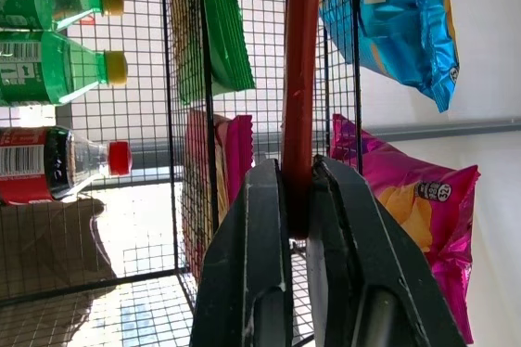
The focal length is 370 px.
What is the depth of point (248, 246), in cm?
6.4
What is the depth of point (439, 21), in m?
0.272
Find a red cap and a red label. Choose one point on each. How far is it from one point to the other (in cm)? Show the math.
Red cap: at (120, 155), depth ≈ 29.9 cm
Red label: at (19, 166), depth ≈ 26.3 cm
Difference in the image plane ≈ 6.1 cm
Depth difference = 29.9 − 26.3 = 3.6 cm
Straight-line distance = √(difference in the image plane² + depth difference²) = √(6.1² + 3.6²) = 7.1 cm
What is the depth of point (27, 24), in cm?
28.4
